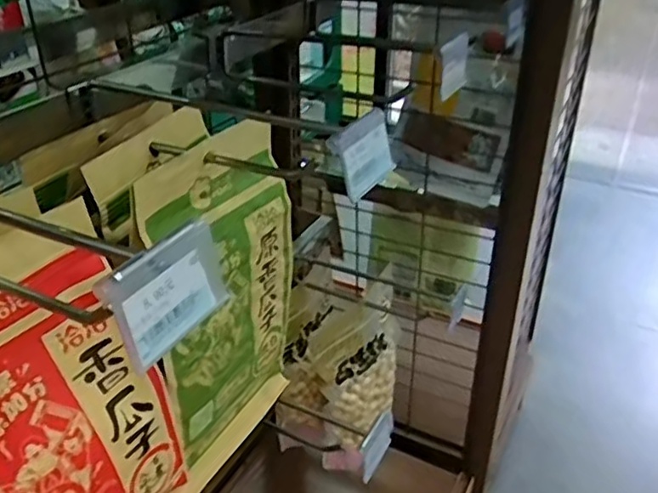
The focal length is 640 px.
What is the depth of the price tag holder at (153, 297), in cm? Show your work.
Edges: (96, 297), (211, 231)
Physical size ≈ 4.5 cm
Size in pixels = √((211 − 96)² + (297 − 231)²) = 133 px
Depth = focal length × physical size / size in pixels = 640 × 4.5 / 133 = 21.7 cm
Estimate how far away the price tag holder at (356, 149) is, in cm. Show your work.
Edges: (378, 108), (353, 203)
Physical size ≈ 5.0 cm
Size in pixels = √((378 − 353)² + (203 − 108)²) = 98 px
Depth = focal length × physical size / size in pixels = 640 × 5.0 / 98 = 32.7 cm
